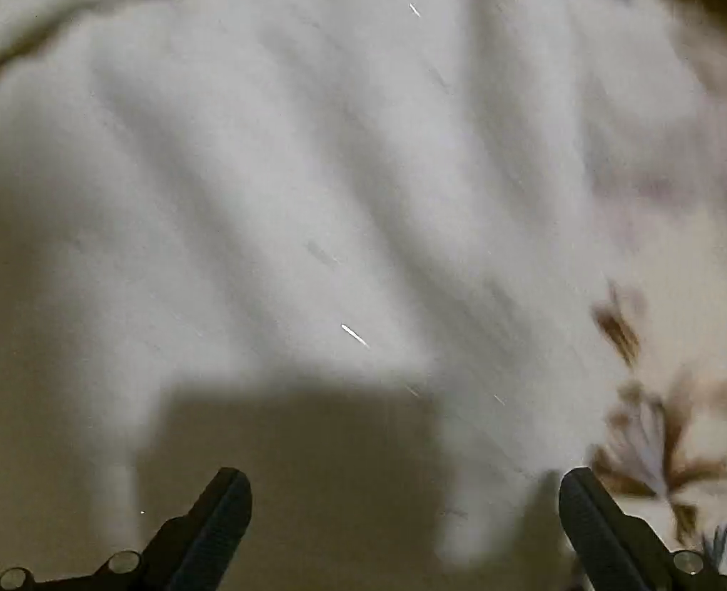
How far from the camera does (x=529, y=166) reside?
0.465 feet

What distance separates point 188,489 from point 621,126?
0.216 m

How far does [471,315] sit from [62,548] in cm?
20.9

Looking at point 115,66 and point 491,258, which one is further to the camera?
point 115,66

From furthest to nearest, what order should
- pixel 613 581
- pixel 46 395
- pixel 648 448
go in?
pixel 46 395
pixel 648 448
pixel 613 581

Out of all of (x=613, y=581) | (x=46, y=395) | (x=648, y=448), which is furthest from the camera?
(x=46, y=395)

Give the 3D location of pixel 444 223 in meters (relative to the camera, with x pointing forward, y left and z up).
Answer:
(0.146, -0.027, 0.025)

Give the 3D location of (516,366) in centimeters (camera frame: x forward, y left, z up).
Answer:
(13.4, -4.9, -2.2)

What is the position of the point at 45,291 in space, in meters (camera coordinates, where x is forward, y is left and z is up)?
(0.163, 0.147, 0.007)

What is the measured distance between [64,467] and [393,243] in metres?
0.169

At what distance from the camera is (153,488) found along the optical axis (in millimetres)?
143

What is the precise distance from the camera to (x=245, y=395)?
0.144 meters

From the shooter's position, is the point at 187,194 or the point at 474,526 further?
the point at 187,194

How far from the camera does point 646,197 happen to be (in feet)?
0.457

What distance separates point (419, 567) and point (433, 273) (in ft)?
0.329

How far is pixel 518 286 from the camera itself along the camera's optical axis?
139 millimetres

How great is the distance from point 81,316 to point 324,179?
0.116 metres

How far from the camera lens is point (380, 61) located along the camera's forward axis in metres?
0.154

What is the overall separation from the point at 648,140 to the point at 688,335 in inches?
3.08

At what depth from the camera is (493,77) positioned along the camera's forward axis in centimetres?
14.7

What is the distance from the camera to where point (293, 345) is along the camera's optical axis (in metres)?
0.145

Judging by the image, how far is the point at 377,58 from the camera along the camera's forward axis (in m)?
0.154

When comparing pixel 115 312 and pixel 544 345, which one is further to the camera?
pixel 115 312
